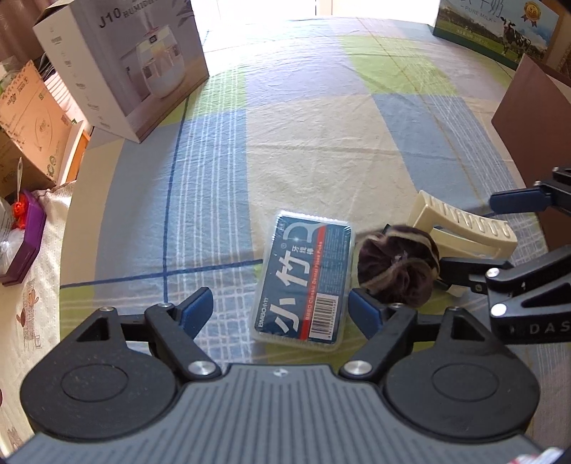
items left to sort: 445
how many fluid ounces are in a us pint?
16 fluid ounces
How far do you reckon the dark scrunchie at (396, 271) is from the checked cloth at (321, 150)? Roughly is fine.
13 centimeters
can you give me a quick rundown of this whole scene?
a black gripper hovers over a cloth with blue, green and cream blocks of color. in front of it are a blue packaged item with a barcode, a dark brown scrunchie and a yellowish object with slots, which is by another black gripper part on the right. boxes and a purple tray sit around the edges.
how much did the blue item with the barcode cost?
can't tell from the photo
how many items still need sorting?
445 items
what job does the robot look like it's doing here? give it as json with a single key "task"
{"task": "picking up or sorting small items on a table"}
